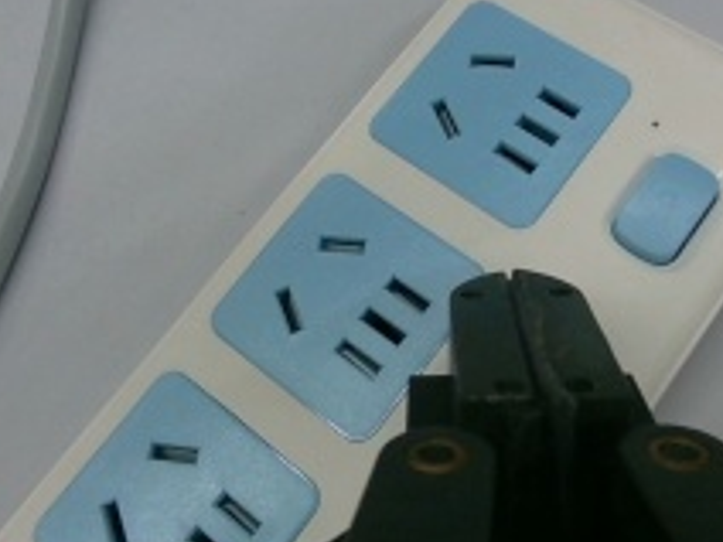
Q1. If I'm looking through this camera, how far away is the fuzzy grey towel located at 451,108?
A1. I can't see the fuzzy grey towel here.

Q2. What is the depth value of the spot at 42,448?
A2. Close to 157 mm.

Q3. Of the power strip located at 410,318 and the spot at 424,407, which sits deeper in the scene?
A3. The power strip located at 410,318 is further.

